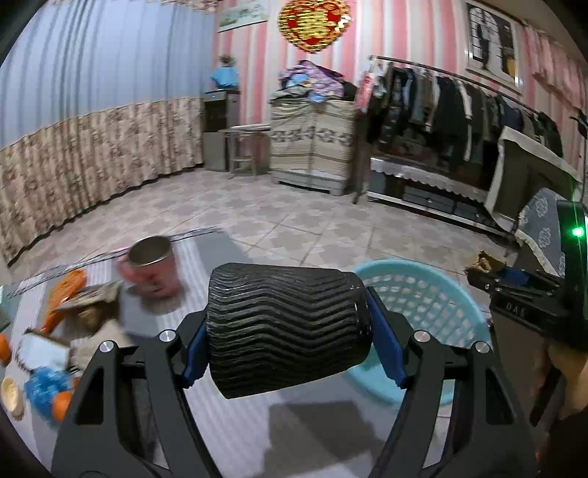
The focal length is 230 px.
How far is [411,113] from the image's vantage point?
136.4 cm

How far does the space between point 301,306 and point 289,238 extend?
127.4 cm

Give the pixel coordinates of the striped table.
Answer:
(228, 433)

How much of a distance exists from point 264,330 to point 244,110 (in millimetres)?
2934

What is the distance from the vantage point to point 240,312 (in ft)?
0.278

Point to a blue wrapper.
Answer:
[46, 391]

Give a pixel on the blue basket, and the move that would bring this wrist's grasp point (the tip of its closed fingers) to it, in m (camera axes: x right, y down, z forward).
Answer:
(434, 309), offset (0.250, 0.099, 0.200)

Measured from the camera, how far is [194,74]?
6.967 feet

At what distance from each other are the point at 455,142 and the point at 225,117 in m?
2.386

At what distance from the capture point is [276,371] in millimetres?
80

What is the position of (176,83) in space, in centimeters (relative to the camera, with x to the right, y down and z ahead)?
(-137.4, -176.8, 197.5)

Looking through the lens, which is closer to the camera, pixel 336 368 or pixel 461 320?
pixel 336 368

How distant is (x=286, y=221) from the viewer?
5.113ft

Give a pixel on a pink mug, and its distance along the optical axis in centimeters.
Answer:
(153,268), 24.3 centimeters

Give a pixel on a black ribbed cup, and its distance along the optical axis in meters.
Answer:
[286, 327], 0.084 meters

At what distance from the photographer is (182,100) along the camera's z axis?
2.137 m

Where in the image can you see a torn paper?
[43, 348]

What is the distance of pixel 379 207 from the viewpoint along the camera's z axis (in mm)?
1876

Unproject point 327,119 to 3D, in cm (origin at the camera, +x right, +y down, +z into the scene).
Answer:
(29.0, -96.8, 174.1)

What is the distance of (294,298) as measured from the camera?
0.092m

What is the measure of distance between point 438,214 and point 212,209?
192.4cm

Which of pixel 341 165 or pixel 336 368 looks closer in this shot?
pixel 336 368

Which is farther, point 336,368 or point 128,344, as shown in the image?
point 128,344
